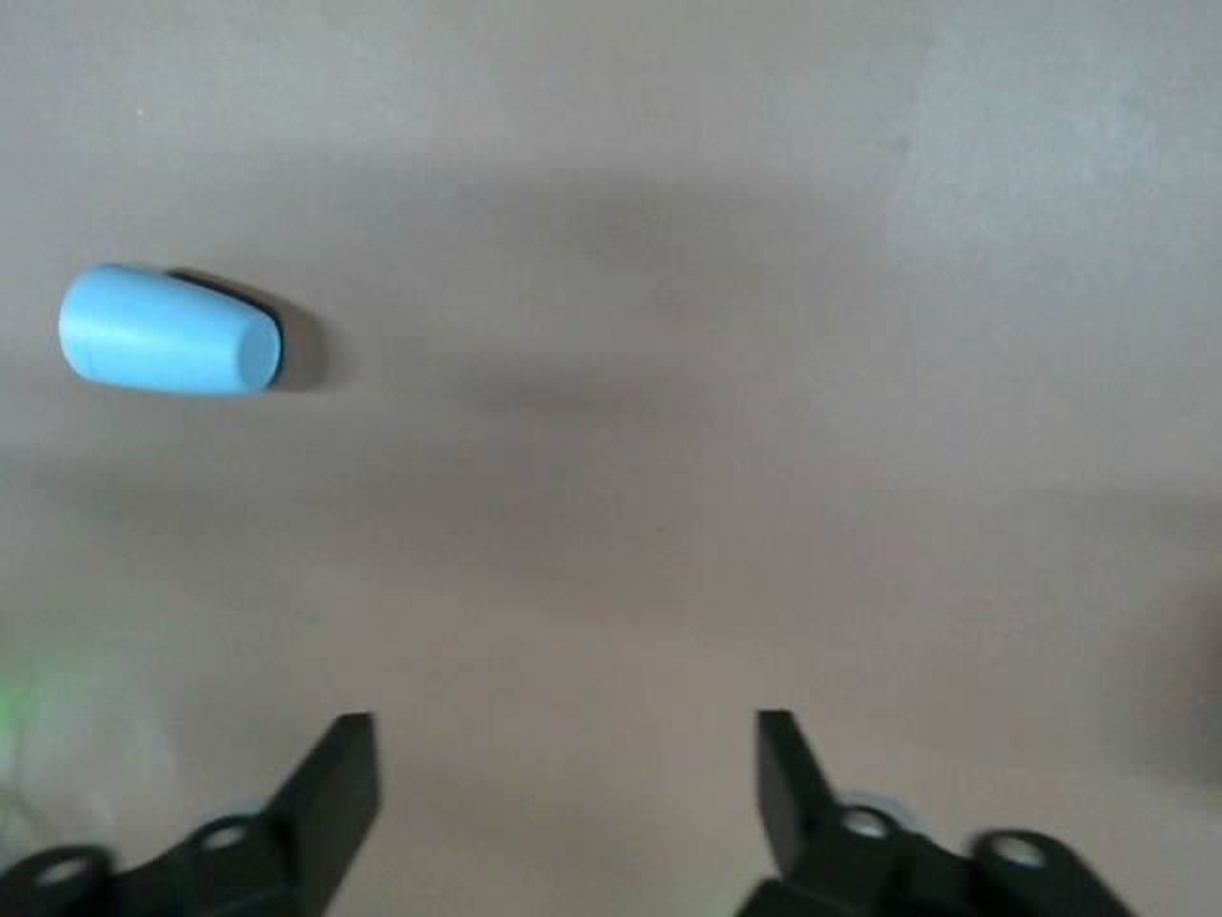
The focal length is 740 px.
Not the length, the width: how wide is the cup at (168, 333)?
I'd estimate 8.2cm.

